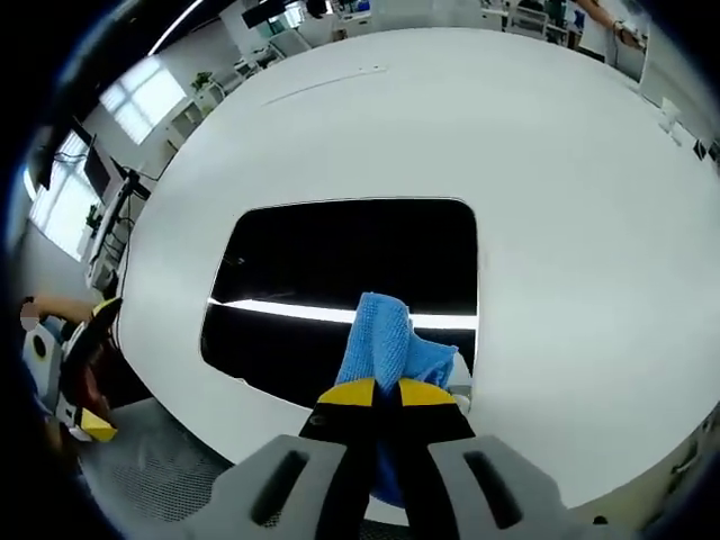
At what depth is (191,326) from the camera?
0.180 metres

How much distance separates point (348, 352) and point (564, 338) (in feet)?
0.436

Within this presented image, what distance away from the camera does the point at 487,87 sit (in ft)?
0.698

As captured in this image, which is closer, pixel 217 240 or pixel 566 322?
pixel 566 322

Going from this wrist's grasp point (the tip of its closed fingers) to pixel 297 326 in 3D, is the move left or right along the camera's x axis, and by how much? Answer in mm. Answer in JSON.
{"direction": "left", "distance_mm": 61}

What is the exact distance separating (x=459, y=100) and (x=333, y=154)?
0.165 m

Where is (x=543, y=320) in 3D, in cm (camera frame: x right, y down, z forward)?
(10.6, 2.9, 11.7)

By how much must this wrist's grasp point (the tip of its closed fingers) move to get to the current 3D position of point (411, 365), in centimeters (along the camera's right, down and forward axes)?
(0.7, -1.2, -2.2)

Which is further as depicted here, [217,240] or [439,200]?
[217,240]

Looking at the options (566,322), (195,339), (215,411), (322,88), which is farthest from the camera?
(322,88)

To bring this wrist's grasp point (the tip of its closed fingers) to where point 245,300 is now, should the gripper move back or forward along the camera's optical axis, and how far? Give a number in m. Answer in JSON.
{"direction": "forward", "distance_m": 0.042}

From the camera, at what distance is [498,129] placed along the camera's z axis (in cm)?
18.0

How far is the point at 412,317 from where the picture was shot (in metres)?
0.136

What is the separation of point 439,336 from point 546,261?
3.58 inches

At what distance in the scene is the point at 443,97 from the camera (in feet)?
0.713

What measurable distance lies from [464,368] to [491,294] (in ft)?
0.156

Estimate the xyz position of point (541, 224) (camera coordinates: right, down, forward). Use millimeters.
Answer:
(124, -36, 138)

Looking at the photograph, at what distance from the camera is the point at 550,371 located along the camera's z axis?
10.4 centimetres

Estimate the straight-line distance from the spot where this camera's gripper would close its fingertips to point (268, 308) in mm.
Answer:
99

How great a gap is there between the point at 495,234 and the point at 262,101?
0.510 m

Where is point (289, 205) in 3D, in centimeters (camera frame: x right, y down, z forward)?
(-7.3, -6.1, 19.6)

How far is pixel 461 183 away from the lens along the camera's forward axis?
165 mm

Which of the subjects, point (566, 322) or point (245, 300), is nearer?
point (566, 322)

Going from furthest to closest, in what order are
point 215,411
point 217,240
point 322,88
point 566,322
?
point 322,88
point 217,240
point 215,411
point 566,322

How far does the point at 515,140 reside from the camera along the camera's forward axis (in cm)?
17.2

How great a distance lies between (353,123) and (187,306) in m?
0.272

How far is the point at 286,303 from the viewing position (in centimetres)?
15.9
